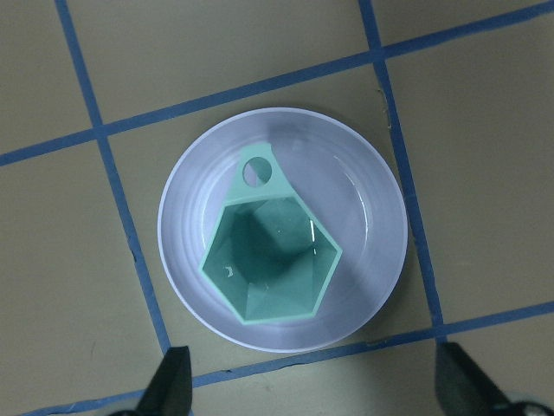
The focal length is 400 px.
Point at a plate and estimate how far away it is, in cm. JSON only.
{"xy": [343, 179], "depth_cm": 33.2}
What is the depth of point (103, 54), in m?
0.335
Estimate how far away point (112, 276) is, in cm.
36.1
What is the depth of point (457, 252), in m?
0.339
